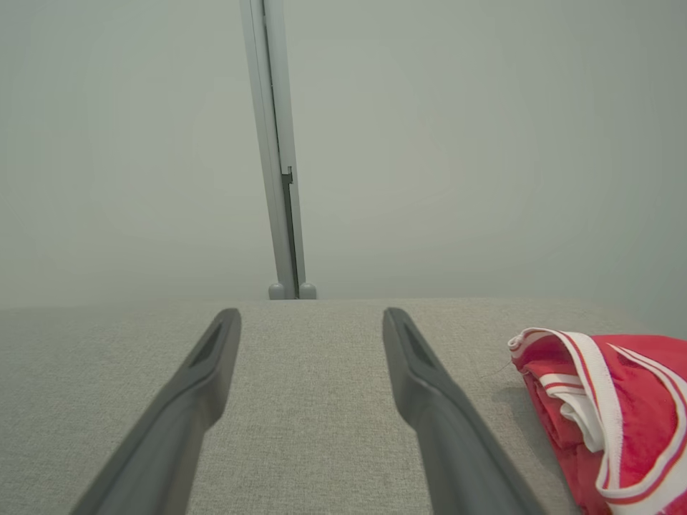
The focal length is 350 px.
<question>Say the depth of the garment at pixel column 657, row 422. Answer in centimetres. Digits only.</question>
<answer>21.6</answer>
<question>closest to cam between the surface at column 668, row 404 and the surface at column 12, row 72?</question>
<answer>surface at column 668, row 404</answer>
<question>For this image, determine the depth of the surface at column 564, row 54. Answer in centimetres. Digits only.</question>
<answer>64.3</answer>
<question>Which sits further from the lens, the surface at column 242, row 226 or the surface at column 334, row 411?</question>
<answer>surface at column 242, row 226</answer>
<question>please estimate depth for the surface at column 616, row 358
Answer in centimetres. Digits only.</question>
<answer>25.4</answer>
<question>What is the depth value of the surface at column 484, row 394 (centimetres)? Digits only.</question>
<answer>31.3</answer>
